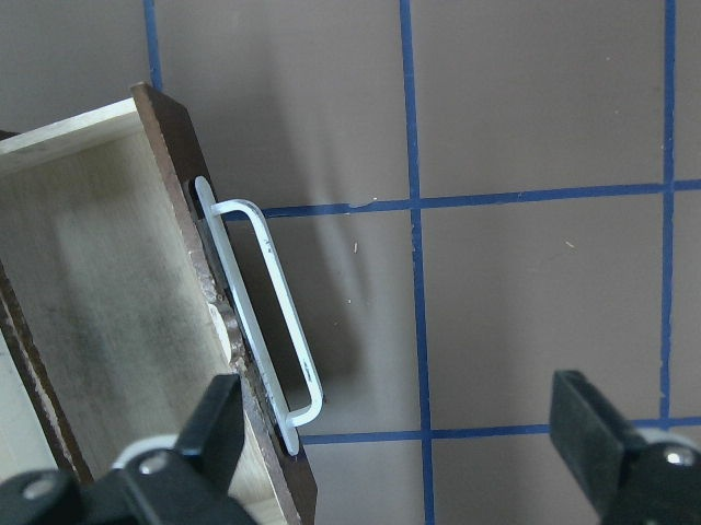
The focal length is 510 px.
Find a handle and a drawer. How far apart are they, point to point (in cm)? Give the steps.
Handle: pixel (288, 420), depth ≈ 35.4 cm
Drawer: pixel (121, 323), depth ≈ 38.2 cm
Offset in the image plane ≈ 14.4 cm
Depth offset = 38.2 - 35.4 = 2.8 cm
Distance = sqrt(offset in the image plane^2 + depth offset^2) = sqrt(14.4^2 + 2.8^2) = 14.7 cm
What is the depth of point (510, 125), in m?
0.472
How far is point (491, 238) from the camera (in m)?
0.487
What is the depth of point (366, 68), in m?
0.469
